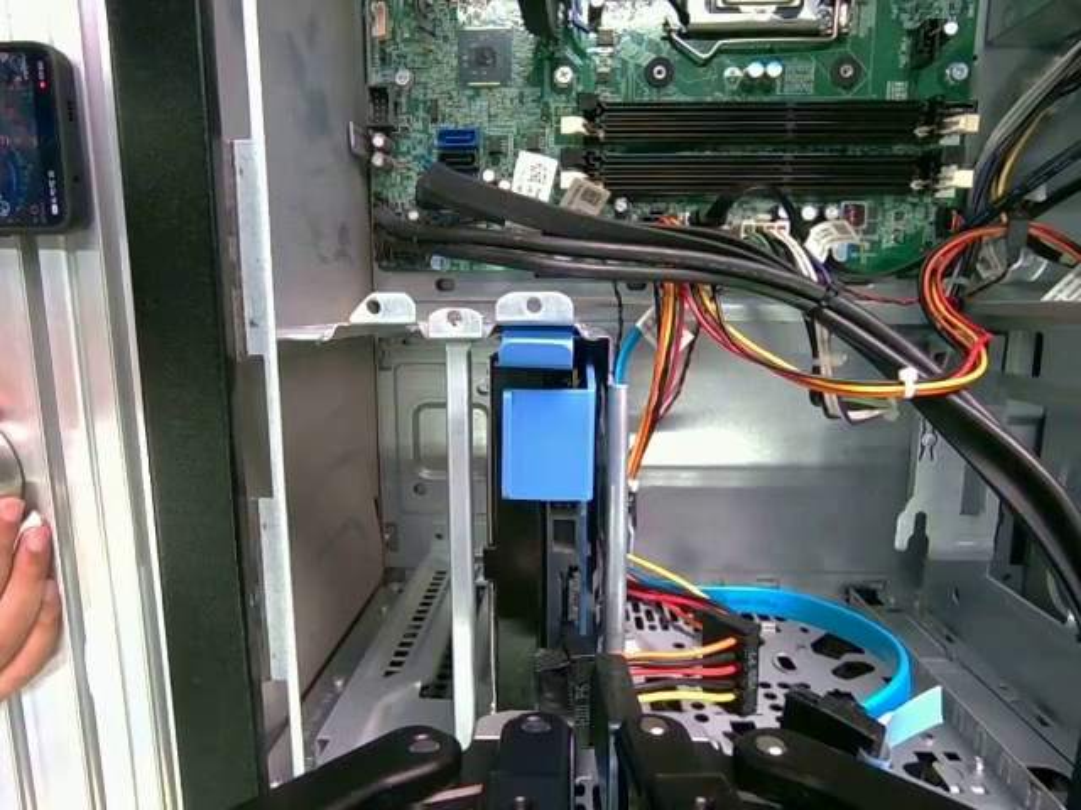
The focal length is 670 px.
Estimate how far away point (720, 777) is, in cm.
9.4
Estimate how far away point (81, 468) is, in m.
0.33
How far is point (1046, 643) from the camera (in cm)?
22.6
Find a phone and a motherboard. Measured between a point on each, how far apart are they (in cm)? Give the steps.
Phone: pixel (43, 193), depth: about 29.7 cm
Motherboard: pixel (684, 108), depth: about 27.2 cm
Offset in the image plane: about 28.4 cm
Depth offset = 29.7 - 27.2 = 2.5 cm
Total distance = sqrt(offset in the image plane^2 + depth offset^2) = sqrt(28.4^2 + 2.5^2) = 28.5 cm
